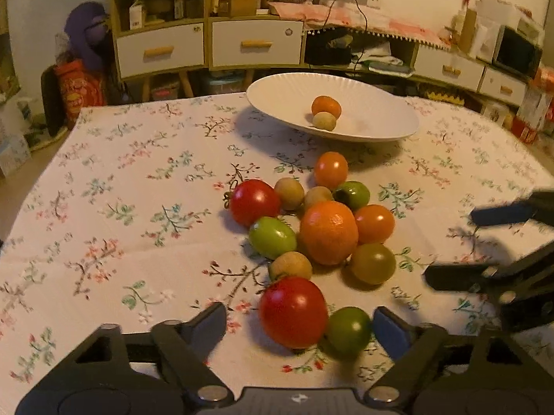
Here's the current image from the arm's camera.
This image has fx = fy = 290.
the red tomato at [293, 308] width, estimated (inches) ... 1.4
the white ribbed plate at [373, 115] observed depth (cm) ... 34.7
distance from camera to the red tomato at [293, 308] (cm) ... 14.2
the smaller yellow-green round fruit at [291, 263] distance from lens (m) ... 0.174
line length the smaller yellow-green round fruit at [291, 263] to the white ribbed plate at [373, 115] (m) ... 0.269
